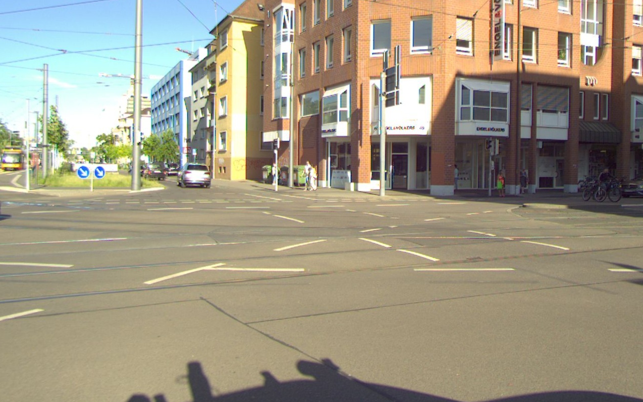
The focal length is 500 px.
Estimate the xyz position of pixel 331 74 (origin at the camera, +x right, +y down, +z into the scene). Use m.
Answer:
(0.65, -7.85, 31.65)

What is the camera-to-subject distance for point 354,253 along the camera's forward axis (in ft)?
27.0

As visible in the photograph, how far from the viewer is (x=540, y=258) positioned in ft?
25.7

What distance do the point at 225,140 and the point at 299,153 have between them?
1442 centimetres

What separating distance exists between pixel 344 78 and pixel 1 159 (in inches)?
2324

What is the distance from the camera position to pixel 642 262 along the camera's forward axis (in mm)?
7721

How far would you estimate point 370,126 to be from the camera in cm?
2927

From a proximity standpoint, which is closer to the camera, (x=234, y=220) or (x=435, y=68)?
(x=234, y=220)

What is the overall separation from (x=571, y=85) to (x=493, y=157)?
21.5ft

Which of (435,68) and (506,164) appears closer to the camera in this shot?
(435,68)

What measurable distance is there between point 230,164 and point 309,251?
4012 centimetres

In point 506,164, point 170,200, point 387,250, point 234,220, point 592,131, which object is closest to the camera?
point 387,250

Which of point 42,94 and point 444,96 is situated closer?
point 444,96

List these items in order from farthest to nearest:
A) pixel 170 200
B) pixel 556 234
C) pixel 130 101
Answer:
pixel 130 101 → pixel 170 200 → pixel 556 234

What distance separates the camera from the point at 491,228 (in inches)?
440

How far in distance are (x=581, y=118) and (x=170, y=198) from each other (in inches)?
1073

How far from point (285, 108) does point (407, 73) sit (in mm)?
12071

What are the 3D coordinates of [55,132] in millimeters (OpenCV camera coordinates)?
(-23703, -5869, 44447)

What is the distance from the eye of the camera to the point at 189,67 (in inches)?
2911

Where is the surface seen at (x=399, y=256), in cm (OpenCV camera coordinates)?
(125, 85, 794)

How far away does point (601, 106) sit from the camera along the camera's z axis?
113 feet

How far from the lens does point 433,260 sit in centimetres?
764

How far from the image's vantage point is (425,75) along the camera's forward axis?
28.0m
